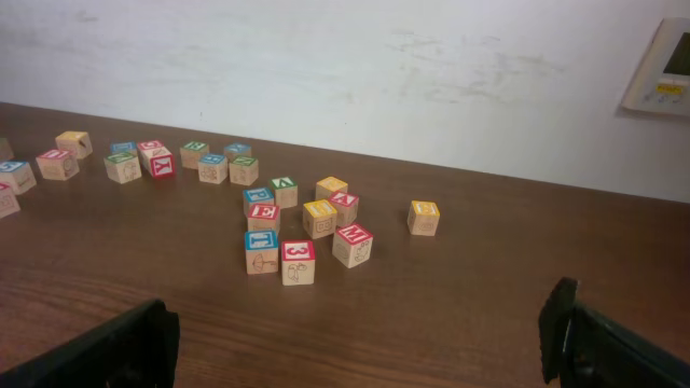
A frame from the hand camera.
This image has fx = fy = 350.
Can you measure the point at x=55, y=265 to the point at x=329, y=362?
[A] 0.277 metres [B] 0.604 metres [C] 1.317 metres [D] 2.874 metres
A

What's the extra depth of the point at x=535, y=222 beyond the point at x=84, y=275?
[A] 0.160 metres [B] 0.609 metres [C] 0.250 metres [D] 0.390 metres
A

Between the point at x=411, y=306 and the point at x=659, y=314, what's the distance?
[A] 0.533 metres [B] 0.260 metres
B

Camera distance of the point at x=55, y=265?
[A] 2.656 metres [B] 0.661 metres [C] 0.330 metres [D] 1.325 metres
C

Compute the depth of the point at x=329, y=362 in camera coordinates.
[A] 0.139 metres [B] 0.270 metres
B

